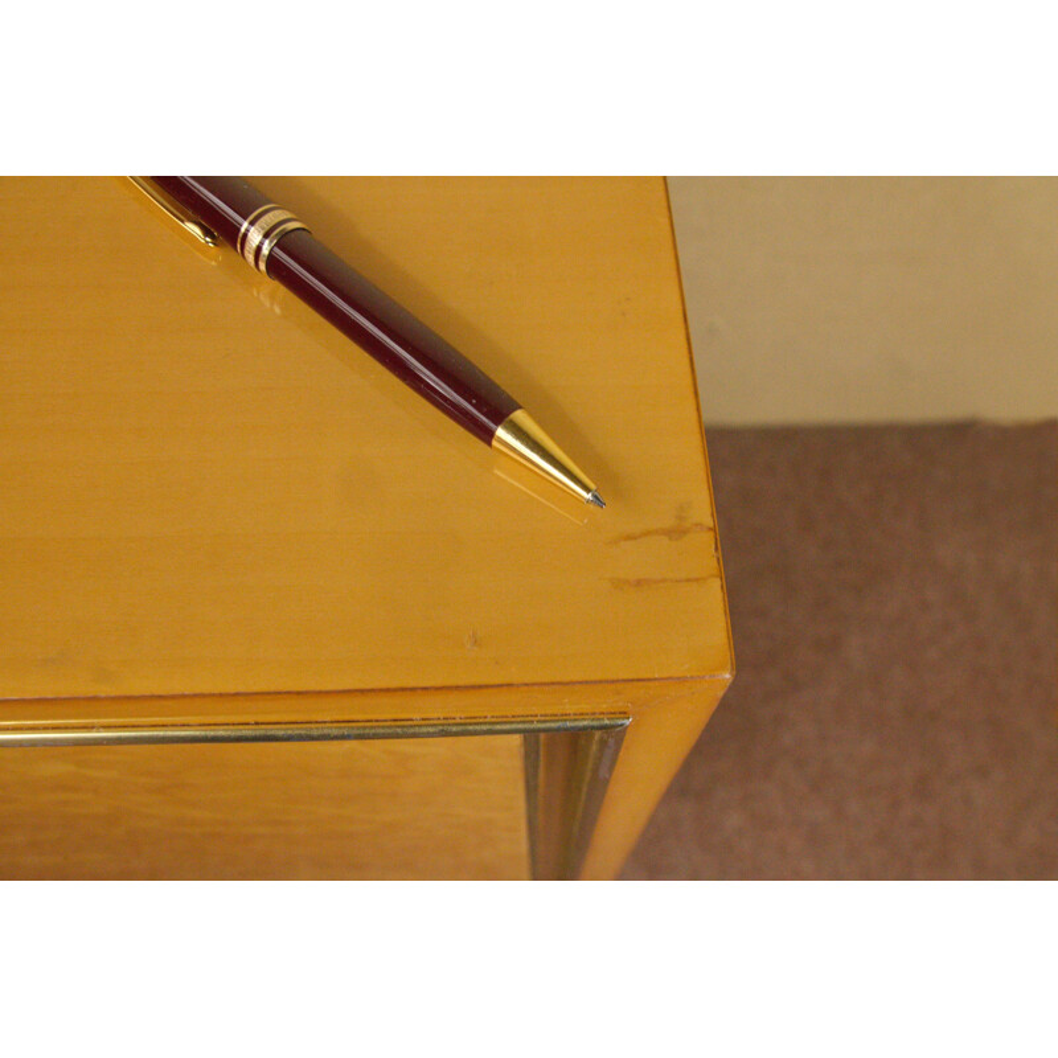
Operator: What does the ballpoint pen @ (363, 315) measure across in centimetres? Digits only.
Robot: 1.0
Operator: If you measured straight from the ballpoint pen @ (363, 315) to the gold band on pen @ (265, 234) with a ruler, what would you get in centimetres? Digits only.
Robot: 2.7
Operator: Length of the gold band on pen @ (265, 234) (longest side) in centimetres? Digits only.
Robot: 1.2
